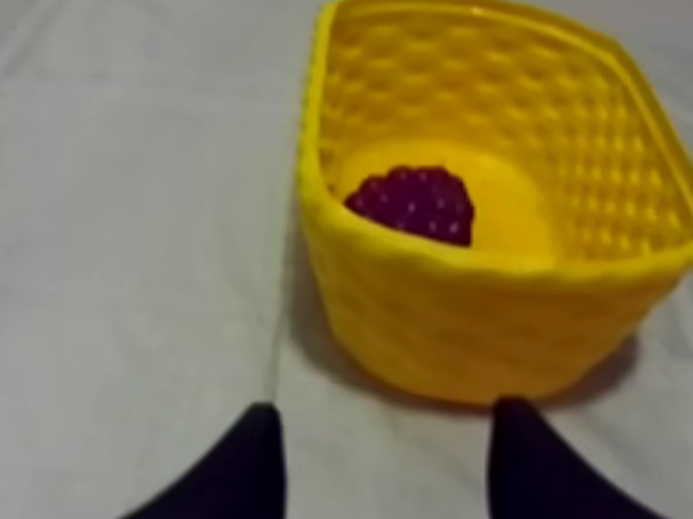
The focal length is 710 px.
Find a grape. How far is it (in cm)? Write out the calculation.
Position in the image: (414, 203)
Edges: (361, 182), (472, 212)
Apparent size = √((472 − 361)² + (212 − 182)²) = 115 px
True size ≈ 5.9 cm
Depth = focal length × true size ÷ apparent size = 710 × 5.9 ÷ 115 = 36.4 cm
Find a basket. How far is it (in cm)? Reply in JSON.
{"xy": [478, 326], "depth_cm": 27.2}
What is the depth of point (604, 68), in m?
0.401
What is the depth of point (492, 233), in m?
0.414
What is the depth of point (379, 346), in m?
0.301
